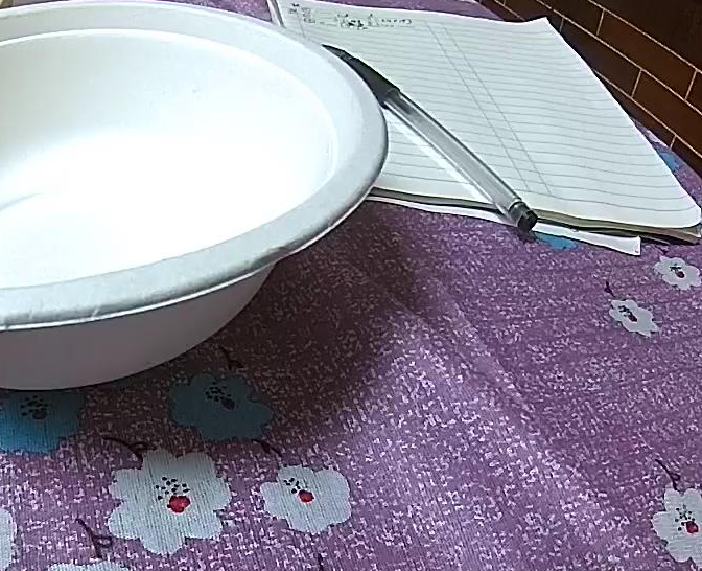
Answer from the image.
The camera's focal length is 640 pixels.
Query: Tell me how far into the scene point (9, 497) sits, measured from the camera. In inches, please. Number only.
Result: 4.4
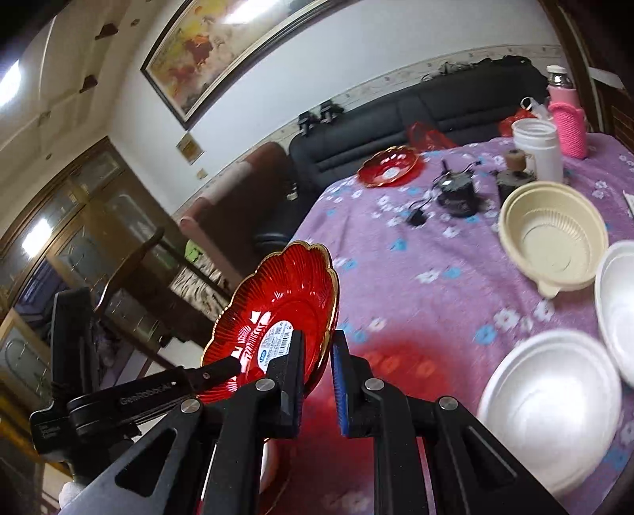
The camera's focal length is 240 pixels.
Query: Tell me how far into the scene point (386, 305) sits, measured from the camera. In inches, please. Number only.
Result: 11.7
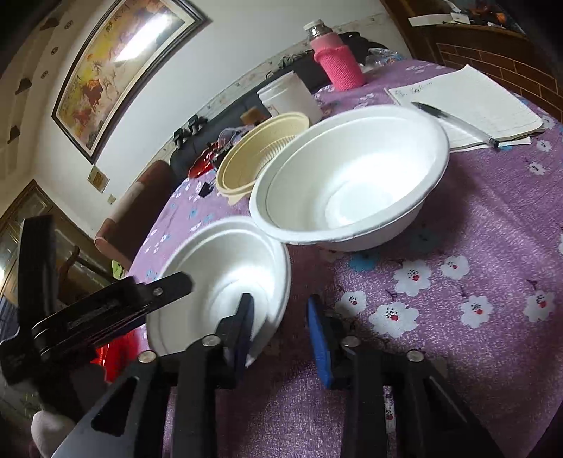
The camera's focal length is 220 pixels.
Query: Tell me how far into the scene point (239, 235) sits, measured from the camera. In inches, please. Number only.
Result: 6.9
